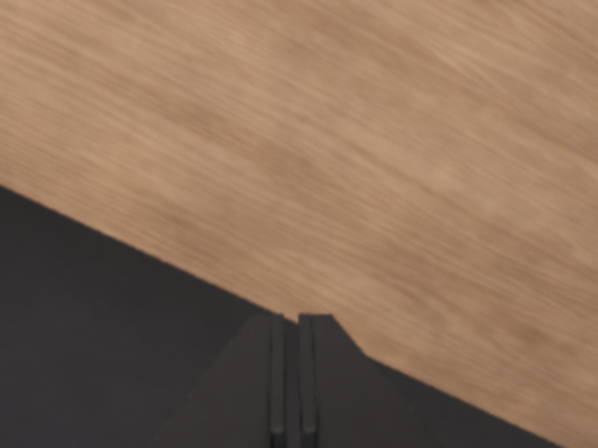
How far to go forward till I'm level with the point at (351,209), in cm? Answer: 31.1 cm
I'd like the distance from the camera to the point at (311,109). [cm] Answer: 44.9 cm
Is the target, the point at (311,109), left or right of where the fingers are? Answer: Right
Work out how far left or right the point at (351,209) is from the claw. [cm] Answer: Right by 3.7 cm
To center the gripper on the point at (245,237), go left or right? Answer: Left
